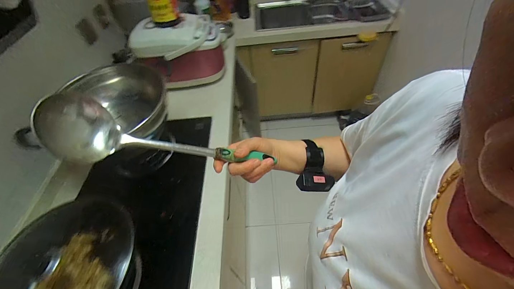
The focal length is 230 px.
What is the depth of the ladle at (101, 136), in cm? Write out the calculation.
Endpoints: (64, 93), (277, 161)
Actual size ≈ 33.1 cm
Apparent size = √((277 − 64)² + (161 − 93)²) = 224 px
Depth = focal length × actual size / apparent size = 230 × 33.1 / 224 = 34.0 cm
